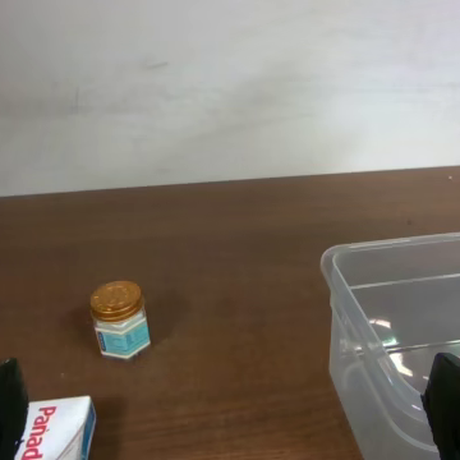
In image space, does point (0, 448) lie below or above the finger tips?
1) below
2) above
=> 1
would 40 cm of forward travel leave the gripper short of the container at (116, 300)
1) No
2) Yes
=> 1
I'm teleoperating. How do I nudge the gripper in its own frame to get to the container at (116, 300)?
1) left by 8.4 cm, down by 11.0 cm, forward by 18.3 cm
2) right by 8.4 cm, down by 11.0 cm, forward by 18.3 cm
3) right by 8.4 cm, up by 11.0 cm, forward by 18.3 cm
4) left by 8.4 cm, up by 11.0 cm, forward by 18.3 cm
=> 1
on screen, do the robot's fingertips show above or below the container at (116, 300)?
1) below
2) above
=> 1
